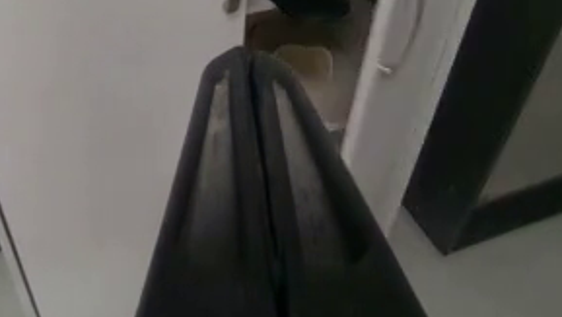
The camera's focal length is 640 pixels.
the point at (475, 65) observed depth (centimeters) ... 97.3
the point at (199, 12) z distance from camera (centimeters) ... 54.3
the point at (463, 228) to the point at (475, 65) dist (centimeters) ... 32.6
